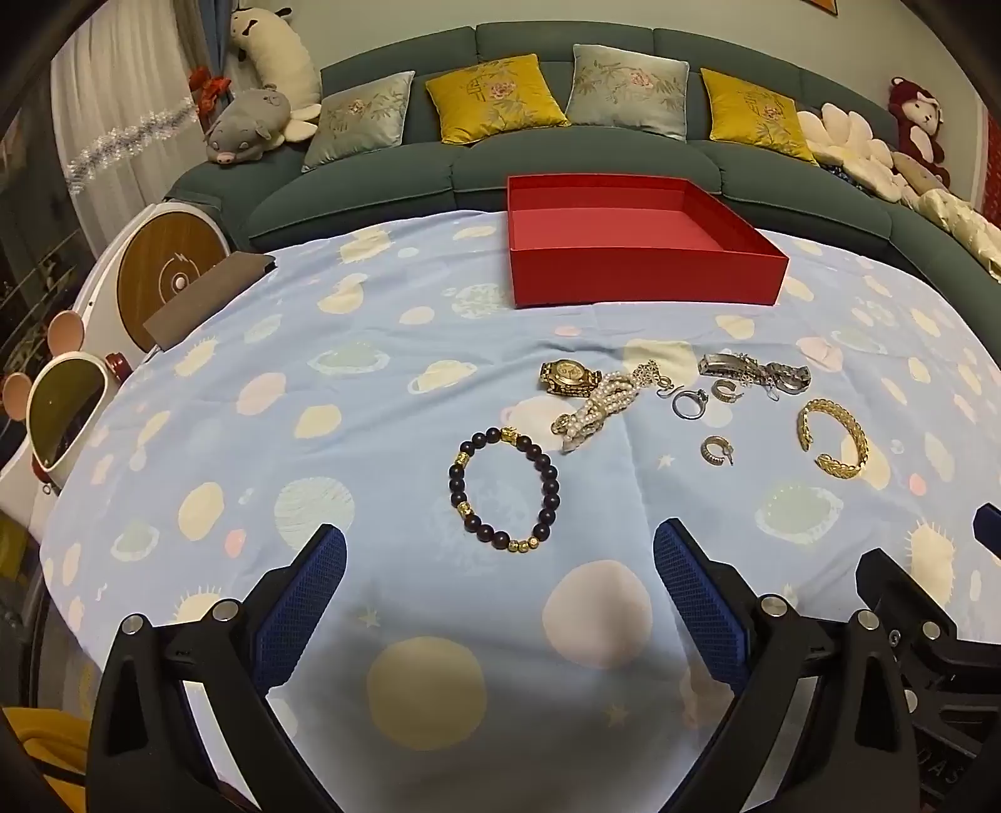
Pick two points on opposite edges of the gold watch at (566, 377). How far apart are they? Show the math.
Physical span ~ 3.5 cm
Endpoints: (540, 371), (597, 385)
Span in pixels = sqrt((597 - 540)**2 + (385 - 371)**2) = 59 px
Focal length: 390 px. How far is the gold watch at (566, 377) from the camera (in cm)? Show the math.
Depth = focal length * physical span / span in pixels = 390 * 3.5 / 59 = 23.1 cm
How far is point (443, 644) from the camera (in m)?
0.141
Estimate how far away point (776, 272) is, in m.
0.249
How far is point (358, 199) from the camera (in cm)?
87.7
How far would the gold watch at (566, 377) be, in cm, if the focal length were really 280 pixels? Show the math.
Depth = focal length * physical span / span in pixels = 280 * 3.5 / 59 = 16.6 cm
